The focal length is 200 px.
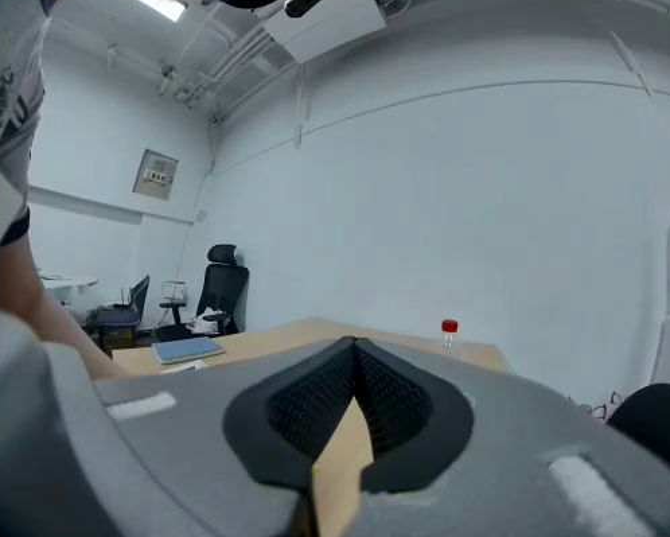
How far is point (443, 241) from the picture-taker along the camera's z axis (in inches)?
33.06

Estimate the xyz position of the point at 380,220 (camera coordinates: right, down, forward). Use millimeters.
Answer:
(232, -250, 1017)

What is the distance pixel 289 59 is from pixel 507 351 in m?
2.843

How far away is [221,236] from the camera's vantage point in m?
1.930

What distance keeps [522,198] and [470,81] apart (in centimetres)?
75.5

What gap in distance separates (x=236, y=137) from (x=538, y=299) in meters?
2.946

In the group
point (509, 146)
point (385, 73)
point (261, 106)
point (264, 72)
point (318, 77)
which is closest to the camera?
point (509, 146)

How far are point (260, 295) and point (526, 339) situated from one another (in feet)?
5.329

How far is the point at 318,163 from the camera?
4.183 feet

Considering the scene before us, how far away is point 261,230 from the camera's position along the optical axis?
155.9cm

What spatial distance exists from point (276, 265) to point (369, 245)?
2.362ft

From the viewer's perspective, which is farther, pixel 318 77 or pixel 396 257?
pixel 318 77

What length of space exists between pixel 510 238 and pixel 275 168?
1655mm

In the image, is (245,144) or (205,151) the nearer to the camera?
(245,144)

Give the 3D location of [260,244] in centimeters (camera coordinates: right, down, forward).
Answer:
(-58.3, -18.0, 155.6)

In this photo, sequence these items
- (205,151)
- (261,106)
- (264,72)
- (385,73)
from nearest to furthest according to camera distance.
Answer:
(385,73)
(264,72)
(261,106)
(205,151)

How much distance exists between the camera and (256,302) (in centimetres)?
156.1

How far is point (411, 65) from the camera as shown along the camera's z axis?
899 millimetres

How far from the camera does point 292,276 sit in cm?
134.5

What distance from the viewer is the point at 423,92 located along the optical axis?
34.08 inches

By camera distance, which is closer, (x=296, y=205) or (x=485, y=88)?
(x=485, y=88)

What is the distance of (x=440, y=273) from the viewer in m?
0.846

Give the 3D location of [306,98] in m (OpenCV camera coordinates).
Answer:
(-0.286, -1.441, 1.410)
